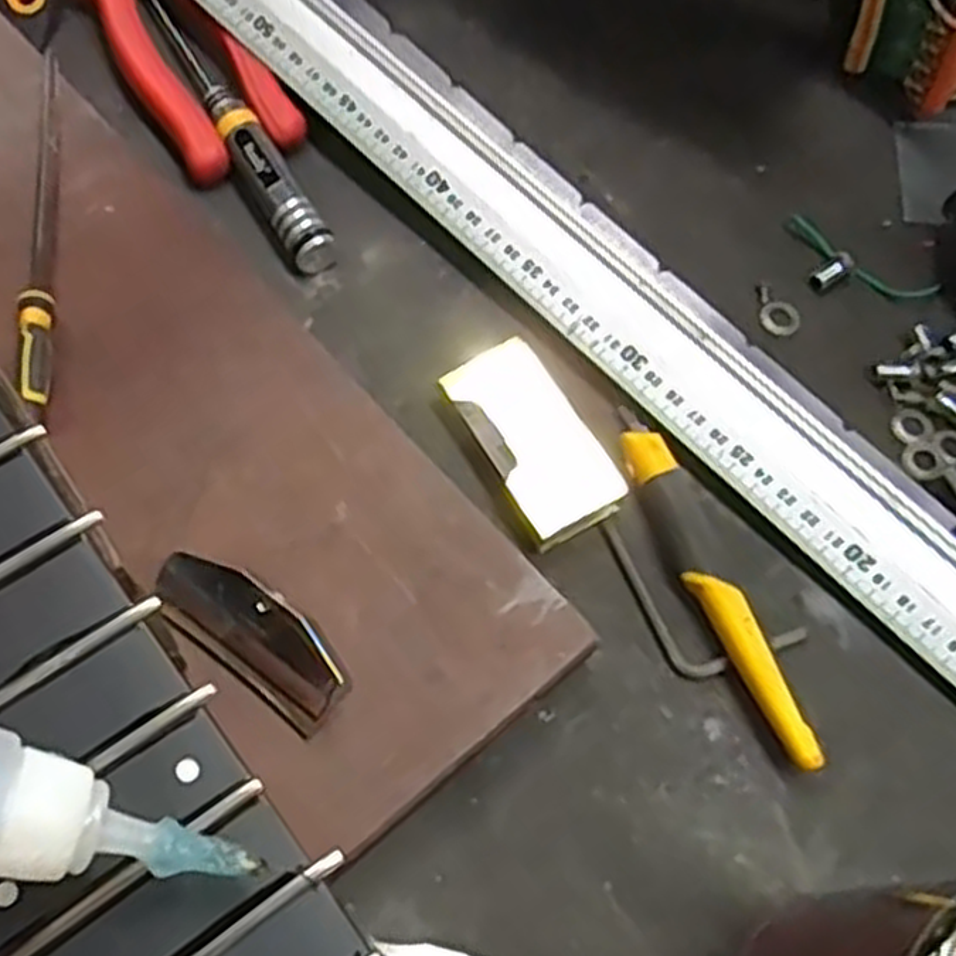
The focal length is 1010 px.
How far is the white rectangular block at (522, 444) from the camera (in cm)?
34.1
